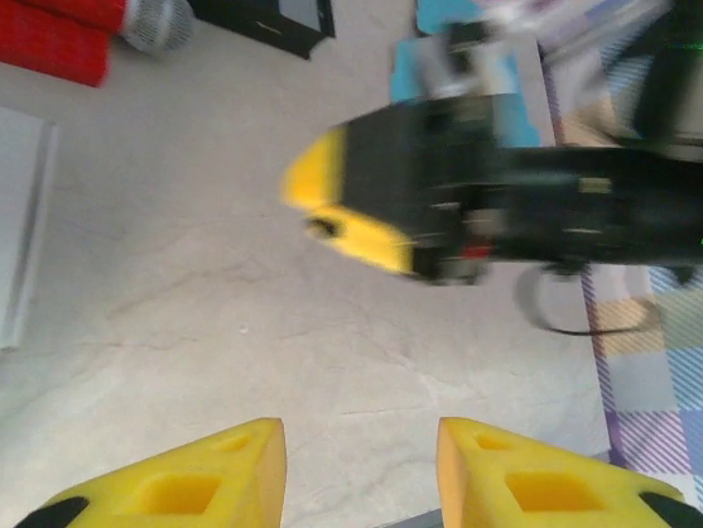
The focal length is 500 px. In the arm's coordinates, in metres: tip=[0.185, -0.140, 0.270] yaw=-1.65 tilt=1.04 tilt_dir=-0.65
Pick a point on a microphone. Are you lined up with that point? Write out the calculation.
Microphone: at (144, 9)
Going straight down, the gripper lands at: (44, 443)
Error right in the picture ≈ -0.004 m
Error up in the picture ≈ 0.265 m
Picture right, in the arm's axes = (cos(yaw), sin(yaw)) = (cos(-1.65), sin(-1.65)) = (-0.079, -0.997)
Picture up, in the arm's axes = (-sin(yaw), cos(yaw)) = (0.997, -0.079)
Move = error right * picture right + error up * picture up = -0.004 * (-0.079, -0.997) + 0.265 * (0.997, -0.079) = (0.265, -0.017) m
New position = tip + move = (0.185, -0.140) + (0.265, -0.017) = (0.450, -0.157) m
Distance to move = sqrt(0.265^2 + (-0.017)^2) = 0.266 m
Lined up (within 0.02 m)? 0.266 >= 0.02, so no
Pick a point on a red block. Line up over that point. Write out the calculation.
Red block: at (32, 39)
Going straight down, the gripper lands at: (44, 443)
Error right in the picture ≈ -0.055 m
Error up in the picture ≈ 0.224 m
Picture right, in the arm's axes = (cos(yaw), sin(yaw)) = (cos(-1.65), sin(-1.65)) = (-0.079, -0.997)
Picture up, in the arm's axes = (-sin(yaw), cos(yaw)) = (0.997, -0.079)
Move = error right * picture right + error up * picture up = -0.055 * (-0.079, -0.997) + 0.224 * (0.997, -0.079) = (0.228, 0.037) m
New position = tip + move = (0.185, -0.140) + (0.228, 0.037) = (0.413, -0.103) m
Distance to move = sqrt(0.228^2 + 0.037^2) = 0.231 m
Already lined up (within 0.02 m)? 0.231 >= 0.02, so no
